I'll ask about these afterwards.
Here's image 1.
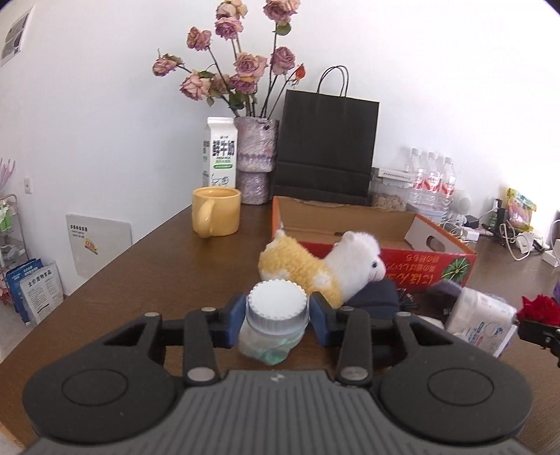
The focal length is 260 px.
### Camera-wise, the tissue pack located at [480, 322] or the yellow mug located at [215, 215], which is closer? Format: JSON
{"result": "tissue pack"}

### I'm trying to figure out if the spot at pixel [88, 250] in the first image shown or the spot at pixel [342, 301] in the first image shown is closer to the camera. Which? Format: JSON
{"result": "spot at pixel [342, 301] in the first image shown"}

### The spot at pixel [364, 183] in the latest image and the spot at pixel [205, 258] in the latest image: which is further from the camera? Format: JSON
{"result": "spot at pixel [364, 183] in the latest image"}

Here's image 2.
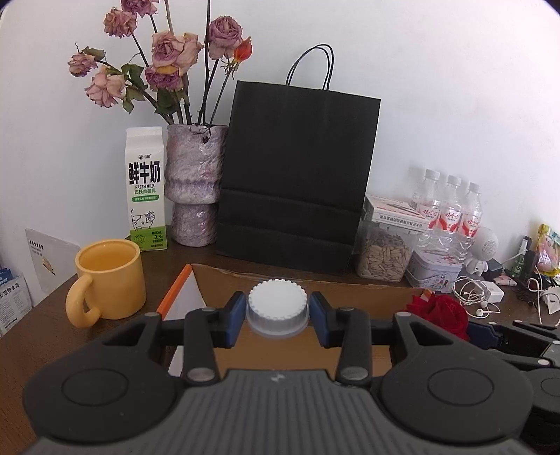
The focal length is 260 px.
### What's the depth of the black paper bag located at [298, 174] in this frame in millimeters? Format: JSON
{"result_mm": 439}

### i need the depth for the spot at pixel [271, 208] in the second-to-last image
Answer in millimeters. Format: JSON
{"result_mm": 711}

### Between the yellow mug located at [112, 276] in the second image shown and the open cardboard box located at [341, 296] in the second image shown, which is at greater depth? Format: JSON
{"result": "open cardboard box"}

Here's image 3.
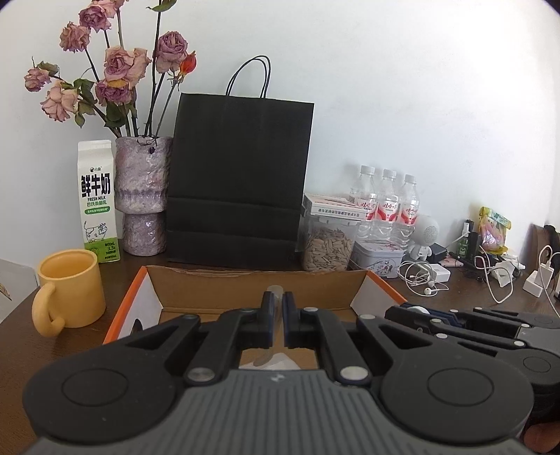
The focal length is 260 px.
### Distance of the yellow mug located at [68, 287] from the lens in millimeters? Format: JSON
{"result_mm": 235}

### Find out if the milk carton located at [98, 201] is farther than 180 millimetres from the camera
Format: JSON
{"result": true}

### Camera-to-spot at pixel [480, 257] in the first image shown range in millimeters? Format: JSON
{"result_mm": 520}

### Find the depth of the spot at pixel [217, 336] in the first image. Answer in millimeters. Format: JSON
{"result_mm": 95}

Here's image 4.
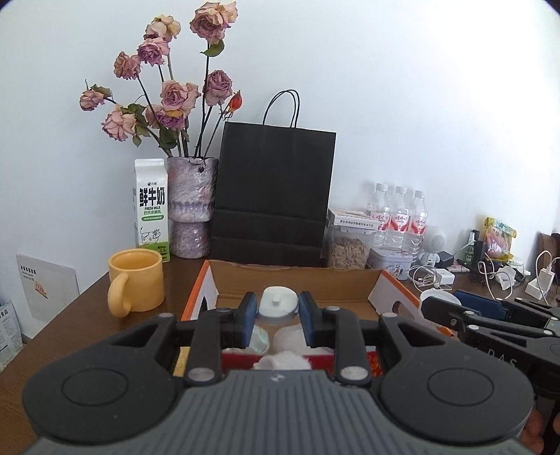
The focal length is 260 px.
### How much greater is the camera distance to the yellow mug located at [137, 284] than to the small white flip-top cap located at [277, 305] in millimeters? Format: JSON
{"result_mm": 222}

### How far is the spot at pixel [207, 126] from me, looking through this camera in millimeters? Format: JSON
{"result_mm": 611}

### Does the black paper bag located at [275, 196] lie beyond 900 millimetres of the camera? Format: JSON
{"result": false}

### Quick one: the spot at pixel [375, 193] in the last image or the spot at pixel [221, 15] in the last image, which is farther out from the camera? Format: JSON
{"result": "spot at pixel [375, 193] in the last image"}

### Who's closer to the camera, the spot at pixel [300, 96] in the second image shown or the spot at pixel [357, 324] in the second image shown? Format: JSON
{"result": "spot at pixel [357, 324] in the second image shown"}

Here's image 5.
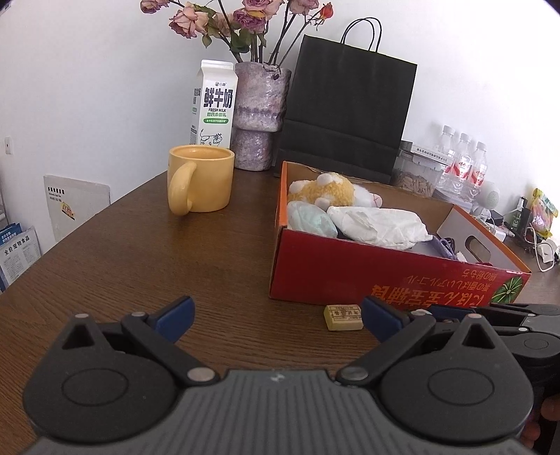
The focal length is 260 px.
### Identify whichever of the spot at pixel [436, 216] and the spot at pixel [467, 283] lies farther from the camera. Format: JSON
{"result": "spot at pixel [436, 216]"}

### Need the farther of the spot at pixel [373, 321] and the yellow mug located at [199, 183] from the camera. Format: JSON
{"result": "yellow mug located at [199, 183]"}

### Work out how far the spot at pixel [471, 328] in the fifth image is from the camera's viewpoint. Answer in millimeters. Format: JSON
{"result_mm": 73}

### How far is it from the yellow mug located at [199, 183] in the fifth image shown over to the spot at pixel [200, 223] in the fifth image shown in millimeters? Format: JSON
{"result_mm": 52}

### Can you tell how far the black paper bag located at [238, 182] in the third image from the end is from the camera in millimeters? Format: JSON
{"result_mm": 468}

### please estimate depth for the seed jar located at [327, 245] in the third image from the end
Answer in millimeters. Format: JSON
{"result_mm": 510}

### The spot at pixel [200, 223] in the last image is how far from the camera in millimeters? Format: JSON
{"result_mm": 325}

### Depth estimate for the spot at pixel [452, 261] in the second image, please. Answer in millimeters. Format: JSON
{"result_mm": 451}

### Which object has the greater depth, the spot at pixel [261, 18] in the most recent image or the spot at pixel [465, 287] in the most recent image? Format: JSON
{"result": "spot at pixel [261, 18] in the most recent image"}

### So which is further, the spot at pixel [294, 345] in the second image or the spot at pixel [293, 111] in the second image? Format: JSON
{"result": "spot at pixel [293, 111] in the second image"}

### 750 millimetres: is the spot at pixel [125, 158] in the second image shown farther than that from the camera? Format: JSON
{"result": false}

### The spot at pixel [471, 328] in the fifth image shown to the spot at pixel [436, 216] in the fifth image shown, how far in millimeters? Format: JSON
{"result_mm": 414}

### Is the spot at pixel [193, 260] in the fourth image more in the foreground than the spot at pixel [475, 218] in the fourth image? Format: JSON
{"result": true}

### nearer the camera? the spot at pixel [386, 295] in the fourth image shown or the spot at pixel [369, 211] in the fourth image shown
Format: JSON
{"result": "spot at pixel [386, 295] in the fourth image shown"}

